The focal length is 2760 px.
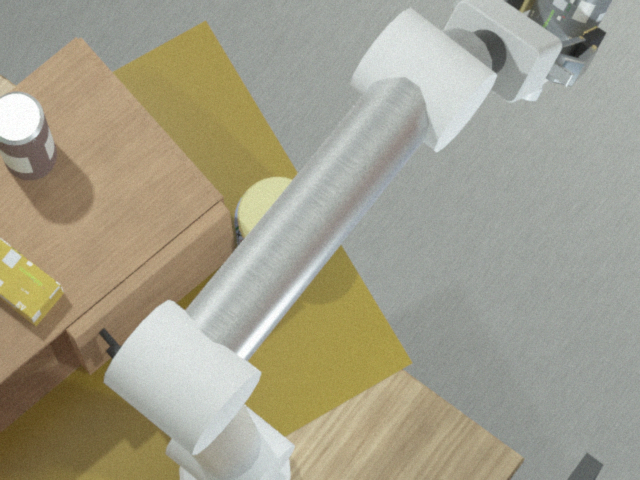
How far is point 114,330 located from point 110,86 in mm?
245

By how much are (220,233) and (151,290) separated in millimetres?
90

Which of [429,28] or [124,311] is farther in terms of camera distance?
[124,311]

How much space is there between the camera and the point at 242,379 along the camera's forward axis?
2.17 m

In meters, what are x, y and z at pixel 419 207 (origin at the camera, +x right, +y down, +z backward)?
(0.140, -0.046, -3.885)

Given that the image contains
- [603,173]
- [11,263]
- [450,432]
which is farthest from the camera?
[603,173]

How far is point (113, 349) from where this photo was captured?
273.1 cm

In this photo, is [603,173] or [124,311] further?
[603,173]

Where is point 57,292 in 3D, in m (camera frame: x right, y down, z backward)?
(-0.254, 0.051, -2.676)

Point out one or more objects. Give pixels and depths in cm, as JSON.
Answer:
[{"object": "can", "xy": [25, 137], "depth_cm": 260.0}]

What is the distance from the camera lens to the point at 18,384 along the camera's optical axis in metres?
2.85

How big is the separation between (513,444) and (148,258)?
120.5cm

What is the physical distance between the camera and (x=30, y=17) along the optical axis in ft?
12.98

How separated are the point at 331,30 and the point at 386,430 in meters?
1.21

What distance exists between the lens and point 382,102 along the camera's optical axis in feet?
7.60

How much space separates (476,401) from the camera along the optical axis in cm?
381.7

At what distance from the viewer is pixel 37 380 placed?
285.3cm

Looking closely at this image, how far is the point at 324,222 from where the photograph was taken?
7.419ft
